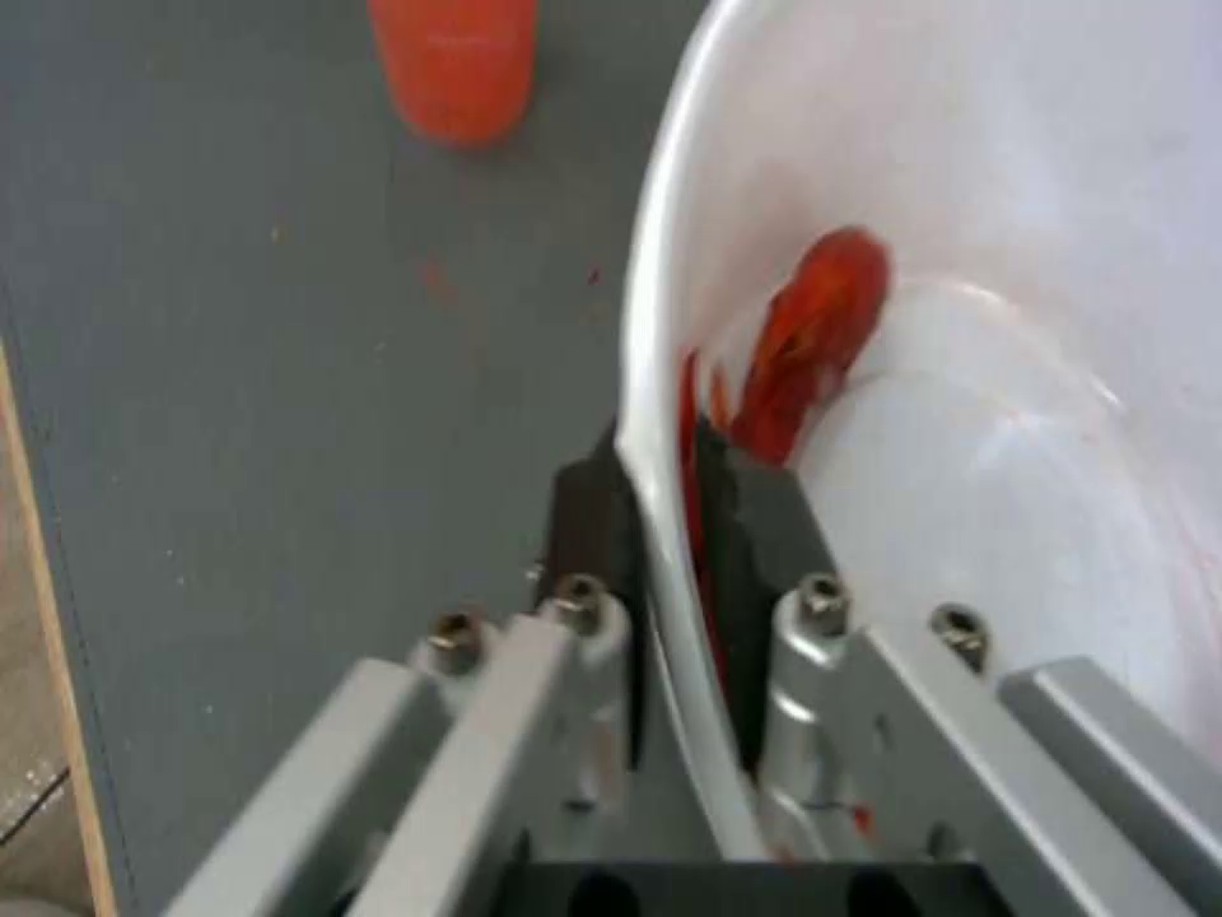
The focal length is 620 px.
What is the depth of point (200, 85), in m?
0.22
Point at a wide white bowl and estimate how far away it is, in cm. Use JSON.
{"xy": [969, 383], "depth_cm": 18.7}
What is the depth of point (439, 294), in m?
0.20
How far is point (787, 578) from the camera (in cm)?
8.6
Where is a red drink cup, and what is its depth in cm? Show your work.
Location: (453, 51)
Edge pixels: (386, 73), (532, 73)
Size in pixels = 532 − 386 = 146 px
Physical size ≈ 5.1 cm
Depth = focal length × physical size ÷ size in pixels = 620 × 5.1 ÷ 146 = 21.7 cm
